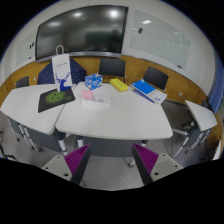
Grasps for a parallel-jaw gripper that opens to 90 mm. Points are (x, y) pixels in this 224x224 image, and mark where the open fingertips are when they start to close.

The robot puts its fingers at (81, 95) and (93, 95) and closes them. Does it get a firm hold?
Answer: Yes

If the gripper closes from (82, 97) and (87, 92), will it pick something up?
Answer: No

